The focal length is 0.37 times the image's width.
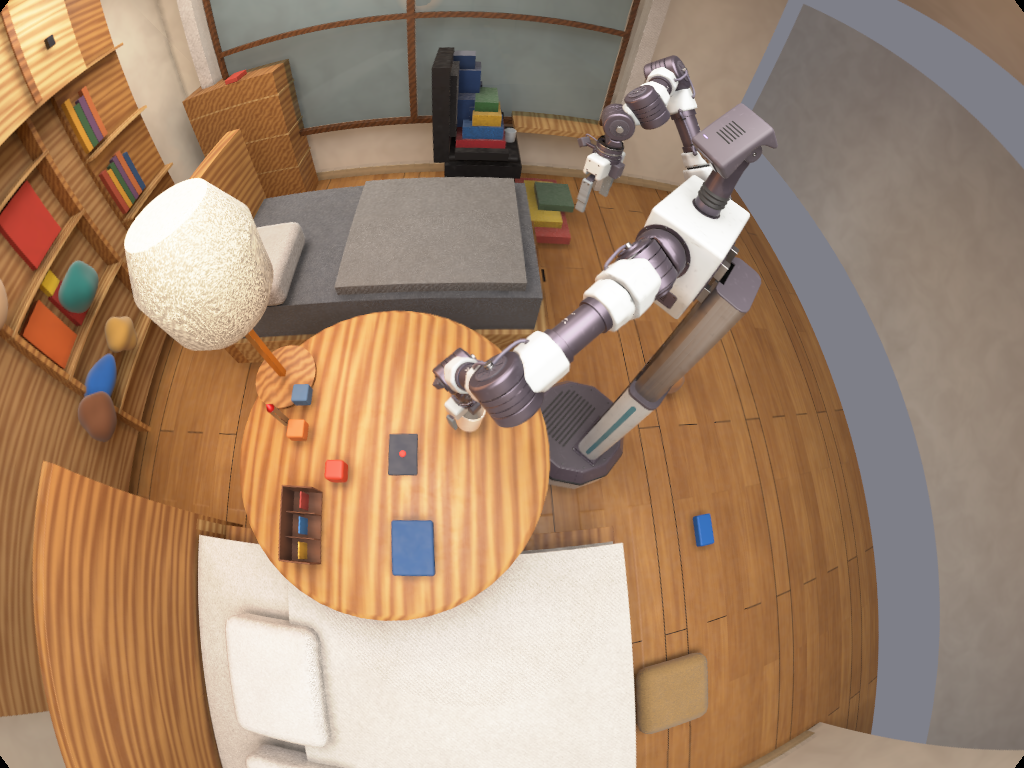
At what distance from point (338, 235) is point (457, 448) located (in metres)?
1.448

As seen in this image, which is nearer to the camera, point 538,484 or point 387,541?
point 387,541

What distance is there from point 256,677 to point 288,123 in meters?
3.264

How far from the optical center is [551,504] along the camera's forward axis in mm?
1889

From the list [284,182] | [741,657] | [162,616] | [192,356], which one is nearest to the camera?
[162,616]

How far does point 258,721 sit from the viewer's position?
72.8cm

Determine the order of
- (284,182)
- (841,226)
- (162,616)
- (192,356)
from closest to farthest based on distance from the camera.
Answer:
(162,616) → (192,356) → (284,182) → (841,226)

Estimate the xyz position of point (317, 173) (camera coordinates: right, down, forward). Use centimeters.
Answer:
(-175.5, -189.9, 276.9)

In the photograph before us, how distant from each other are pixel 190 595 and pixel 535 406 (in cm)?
162.5

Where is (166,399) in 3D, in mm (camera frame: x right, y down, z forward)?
(-2347, 105, 1839)

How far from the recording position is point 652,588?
173.0cm

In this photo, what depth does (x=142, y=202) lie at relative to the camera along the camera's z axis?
135.8 cm

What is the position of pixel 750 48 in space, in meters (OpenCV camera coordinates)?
(1.892, -2.662, 1.749)

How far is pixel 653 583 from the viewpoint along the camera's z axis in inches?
68.61

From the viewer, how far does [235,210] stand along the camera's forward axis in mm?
592

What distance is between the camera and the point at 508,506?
1071 mm

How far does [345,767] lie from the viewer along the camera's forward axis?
0.758 meters

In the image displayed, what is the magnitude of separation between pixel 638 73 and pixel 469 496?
9.606 feet

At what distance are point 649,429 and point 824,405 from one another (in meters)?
1.755

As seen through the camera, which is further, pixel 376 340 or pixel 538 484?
pixel 376 340

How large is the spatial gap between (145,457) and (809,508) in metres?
4.511

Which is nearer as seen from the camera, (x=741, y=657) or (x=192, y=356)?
(x=741, y=657)

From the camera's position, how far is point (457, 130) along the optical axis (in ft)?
6.983
